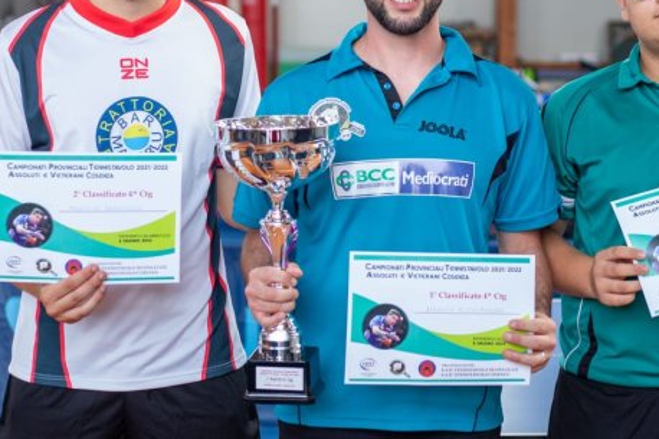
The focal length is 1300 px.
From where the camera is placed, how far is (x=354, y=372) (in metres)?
2.72

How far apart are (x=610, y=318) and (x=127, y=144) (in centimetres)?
114

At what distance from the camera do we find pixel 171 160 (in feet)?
9.31

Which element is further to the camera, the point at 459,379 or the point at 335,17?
the point at 335,17

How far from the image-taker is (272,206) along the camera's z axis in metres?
2.78

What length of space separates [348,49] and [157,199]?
526 millimetres

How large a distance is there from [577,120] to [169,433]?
3.81 ft

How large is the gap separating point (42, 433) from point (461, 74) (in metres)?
1.24

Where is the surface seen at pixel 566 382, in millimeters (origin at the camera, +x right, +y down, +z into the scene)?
(526, 361, 2884)

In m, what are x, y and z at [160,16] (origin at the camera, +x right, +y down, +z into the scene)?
(-0.39, -0.47, 3.02)

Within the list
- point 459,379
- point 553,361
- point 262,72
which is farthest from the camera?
point 262,72

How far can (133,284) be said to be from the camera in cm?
295

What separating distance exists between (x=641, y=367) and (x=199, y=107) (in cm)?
114

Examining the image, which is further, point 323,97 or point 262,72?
point 262,72

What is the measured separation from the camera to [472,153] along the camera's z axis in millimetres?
2734

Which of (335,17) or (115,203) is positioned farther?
(335,17)

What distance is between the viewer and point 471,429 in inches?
110

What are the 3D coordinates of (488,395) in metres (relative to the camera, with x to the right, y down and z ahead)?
(0.35, 0.38, 2.83)

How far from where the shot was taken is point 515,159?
9.15ft

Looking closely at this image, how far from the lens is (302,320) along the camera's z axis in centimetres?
283

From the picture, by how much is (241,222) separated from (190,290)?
241 mm

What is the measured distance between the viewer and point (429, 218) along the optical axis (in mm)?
2726

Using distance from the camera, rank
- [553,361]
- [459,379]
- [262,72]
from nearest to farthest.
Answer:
[459,379], [553,361], [262,72]
